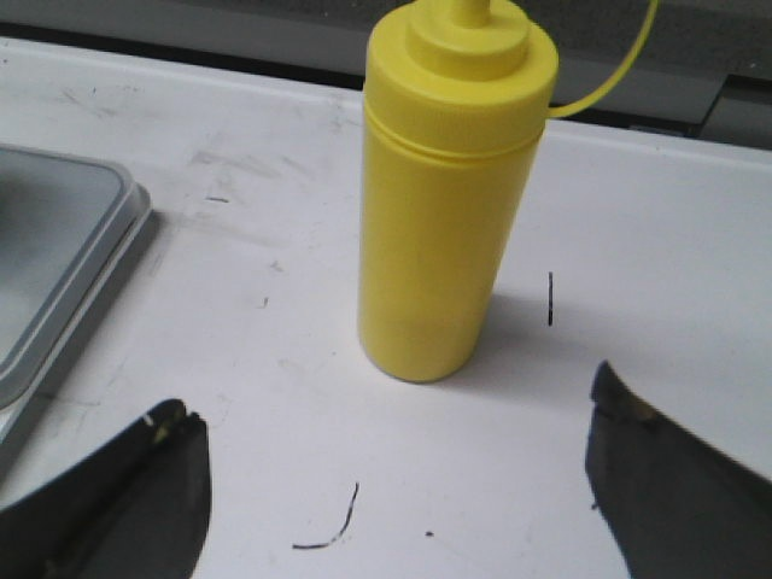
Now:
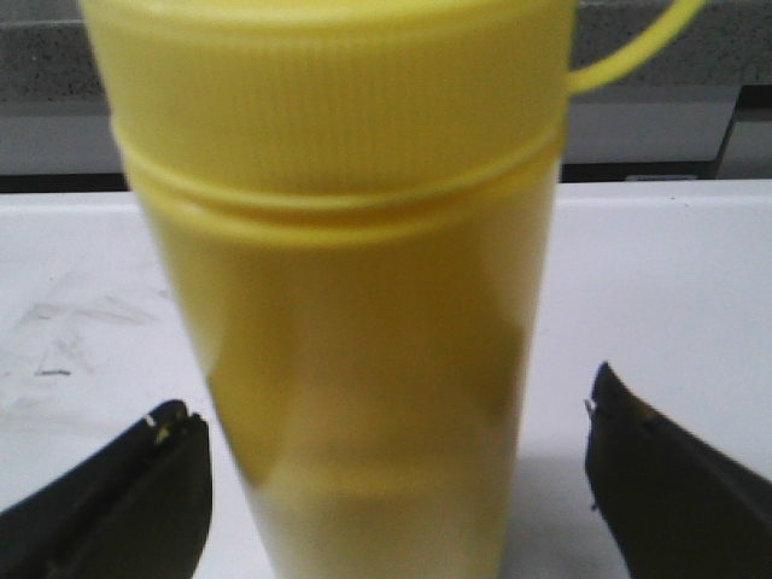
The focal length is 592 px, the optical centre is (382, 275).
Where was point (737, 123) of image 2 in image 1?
[722, 99]
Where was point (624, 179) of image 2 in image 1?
[628, 127]
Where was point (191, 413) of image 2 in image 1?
on the gripper
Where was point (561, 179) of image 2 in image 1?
[581, 119]
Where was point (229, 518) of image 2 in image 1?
[329, 298]
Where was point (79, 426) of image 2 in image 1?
[238, 234]
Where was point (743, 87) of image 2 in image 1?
[728, 75]
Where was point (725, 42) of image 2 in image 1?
[718, 40]
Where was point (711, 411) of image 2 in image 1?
[626, 291]
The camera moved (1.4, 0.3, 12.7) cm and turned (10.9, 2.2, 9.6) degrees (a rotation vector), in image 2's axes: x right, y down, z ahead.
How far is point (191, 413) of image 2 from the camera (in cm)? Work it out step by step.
Same point in image 1: it moves with the camera, so can't triangulate
Depth ≈ 10.7 cm
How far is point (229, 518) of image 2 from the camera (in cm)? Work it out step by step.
Same point in image 1: (329, 298)
Lens distortion: small
Without the rotation = (329, 298) rotated by (-10.9, -2.2, -9.6) degrees = (319, 424)
Disparity in y = 424 - 518 = -94 px
Pixels from centre = 424 - 275 = 149 px
Depth = (focal length * move down - pixels from centre * move ahead) / disparity = (592 * 0.3 - 149 * 12.7) / (-94) = (177.6 - 1892.3) / (-94) = -1714.7 / (-94) = 18.2 cm
